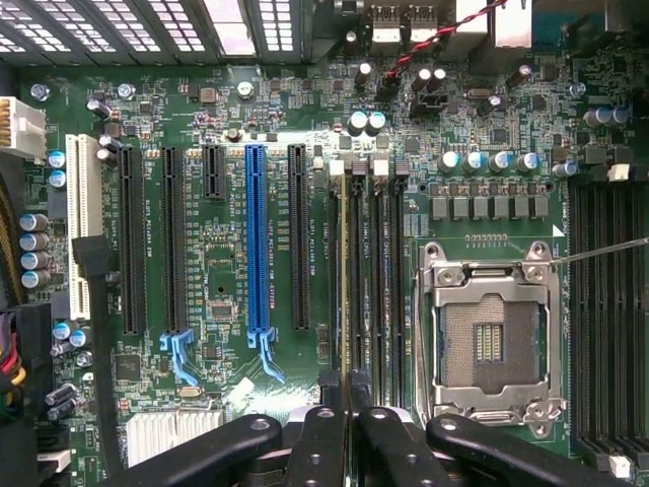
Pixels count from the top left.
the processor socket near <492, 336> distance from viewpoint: 0.202 metres
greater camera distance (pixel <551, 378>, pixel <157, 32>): Pixel <551, 378>
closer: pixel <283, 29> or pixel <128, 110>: Pixel <283, 29>
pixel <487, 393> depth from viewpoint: 0.202 metres
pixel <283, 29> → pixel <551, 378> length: 0.212 metres
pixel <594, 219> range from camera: 0.204 metres
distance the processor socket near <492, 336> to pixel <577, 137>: 0.112 metres
